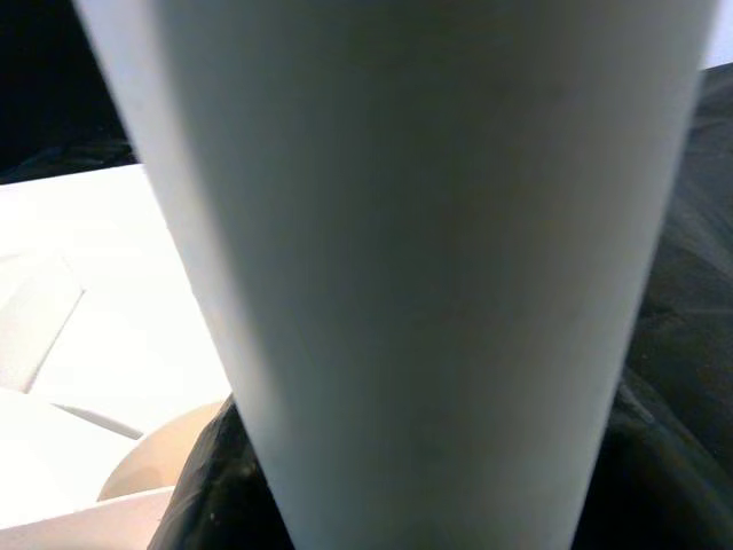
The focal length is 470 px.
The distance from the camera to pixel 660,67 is 5 cm.
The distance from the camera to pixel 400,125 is 4 cm.
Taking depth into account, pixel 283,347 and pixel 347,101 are 3 cm apart.
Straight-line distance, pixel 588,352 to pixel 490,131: 4 cm.
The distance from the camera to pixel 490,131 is 4 cm.
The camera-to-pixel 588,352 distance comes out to 6 cm.
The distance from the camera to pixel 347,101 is 4 cm.
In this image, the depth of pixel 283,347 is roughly 6 cm.
